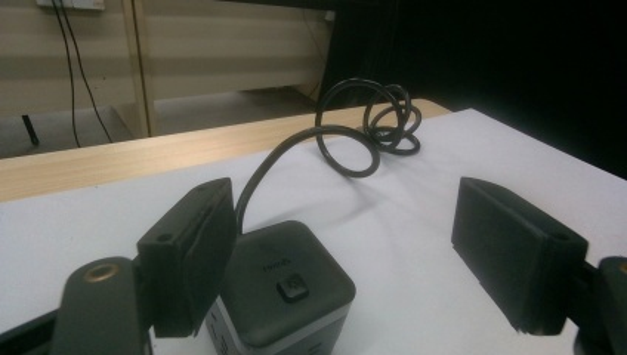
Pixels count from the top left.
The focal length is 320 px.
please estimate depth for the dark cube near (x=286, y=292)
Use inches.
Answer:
5.5 inches or so.
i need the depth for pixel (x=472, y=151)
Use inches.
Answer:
The camera is 17.2 inches from pixel (x=472, y=151).
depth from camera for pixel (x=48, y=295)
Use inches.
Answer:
Roughly 7.1 inches.
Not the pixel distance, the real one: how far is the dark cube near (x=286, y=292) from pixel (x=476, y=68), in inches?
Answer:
Straight line: 38.9 inches.
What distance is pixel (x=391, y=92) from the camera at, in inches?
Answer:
I'd estimate 13.8 inches.
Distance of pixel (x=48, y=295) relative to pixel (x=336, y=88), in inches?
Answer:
About 11.2 inches apart.
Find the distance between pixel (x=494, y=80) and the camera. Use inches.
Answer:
Pixel (x=494, y=80) sits about 34.1 inches away.
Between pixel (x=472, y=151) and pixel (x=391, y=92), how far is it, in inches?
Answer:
My estimate is 6.7 inches.
